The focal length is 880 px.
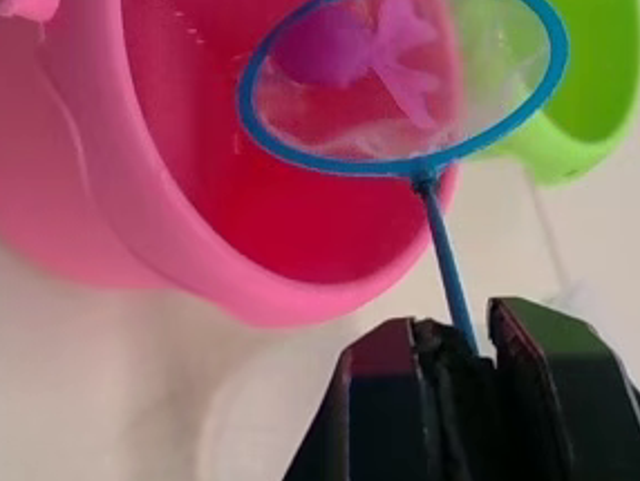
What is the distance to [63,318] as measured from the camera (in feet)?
0.815

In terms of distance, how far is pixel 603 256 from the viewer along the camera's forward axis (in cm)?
46.0

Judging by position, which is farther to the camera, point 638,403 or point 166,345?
point 166,345

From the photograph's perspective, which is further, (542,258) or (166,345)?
(542,258)

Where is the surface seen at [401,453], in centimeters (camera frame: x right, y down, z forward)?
(0.6, 1.6, 6.5)

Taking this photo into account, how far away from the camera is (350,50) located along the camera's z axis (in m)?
0.200

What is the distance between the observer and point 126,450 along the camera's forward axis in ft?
0.844

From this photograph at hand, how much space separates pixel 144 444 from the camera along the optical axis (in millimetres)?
261

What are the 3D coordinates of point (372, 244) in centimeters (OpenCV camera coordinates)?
(1.3, 0.1, 21.9)

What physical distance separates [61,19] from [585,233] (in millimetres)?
334

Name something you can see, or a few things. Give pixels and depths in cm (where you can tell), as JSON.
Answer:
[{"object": "net", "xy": [403, 72]}, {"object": "pink bucket", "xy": [157, 159], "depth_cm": 17.3}]

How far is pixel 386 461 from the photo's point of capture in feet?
0.211

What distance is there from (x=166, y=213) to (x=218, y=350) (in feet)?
0.374

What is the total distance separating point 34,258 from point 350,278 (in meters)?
0.089

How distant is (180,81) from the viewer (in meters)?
0.273

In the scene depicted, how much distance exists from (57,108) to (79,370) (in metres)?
0.086

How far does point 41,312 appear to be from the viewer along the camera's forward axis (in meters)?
0.244

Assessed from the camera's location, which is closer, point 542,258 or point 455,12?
point 455,12
